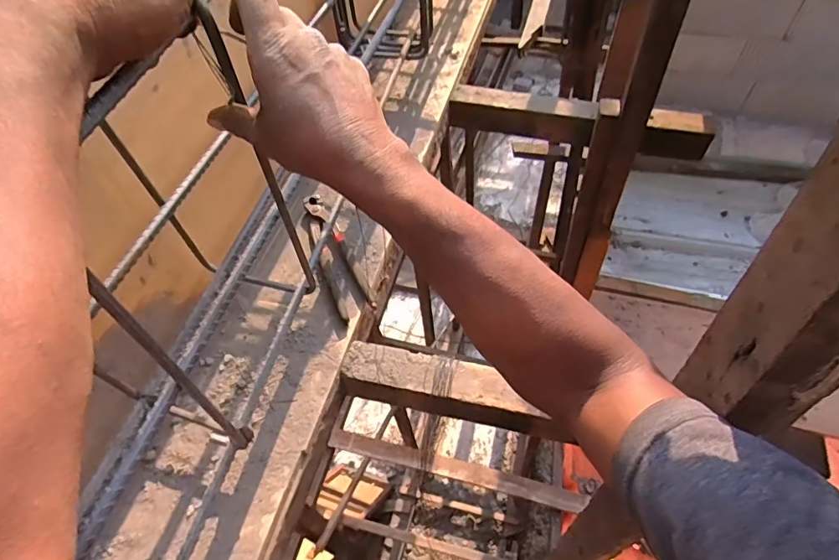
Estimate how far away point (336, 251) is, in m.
0.651
